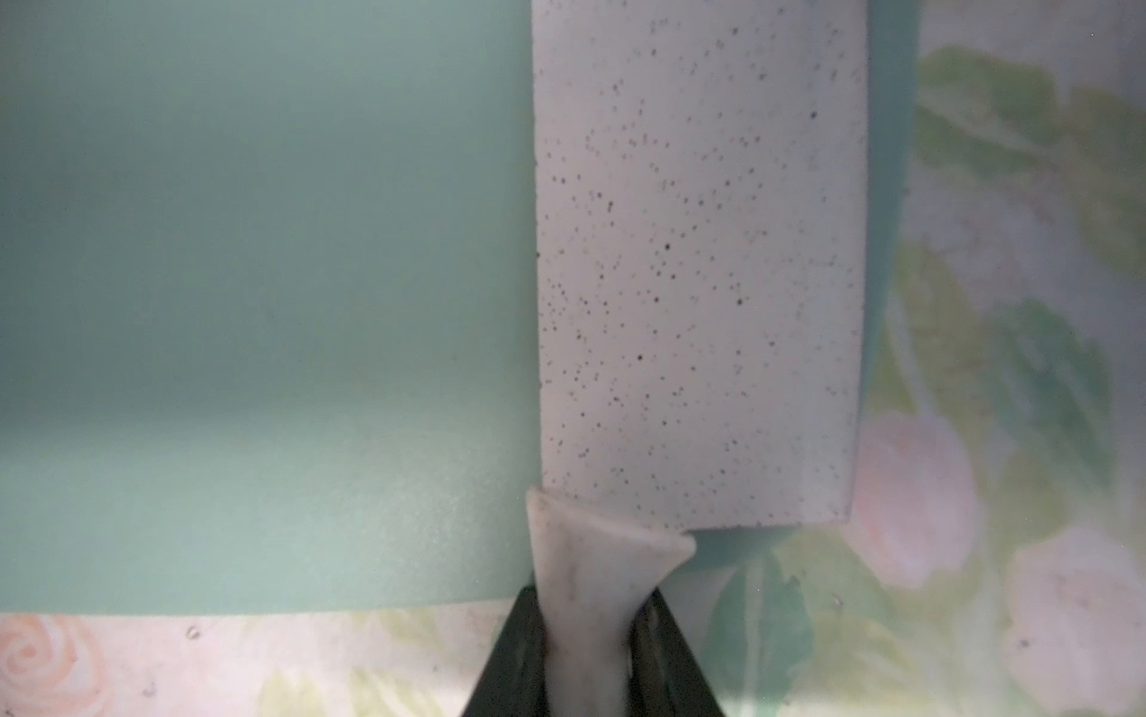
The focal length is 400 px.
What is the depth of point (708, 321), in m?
0.09
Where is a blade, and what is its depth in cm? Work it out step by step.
Position in the image: (694, 248)
Edges: (538, 264), (865, 264)
Apparent size = 865 − 538 = 327 px
True size ≈ 7.0 cm
Distance = focal length × true size / apparent size = 400 × 7.0 / 327 = 8.6 cm
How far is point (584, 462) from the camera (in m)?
0.09
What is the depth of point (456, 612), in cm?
10.2
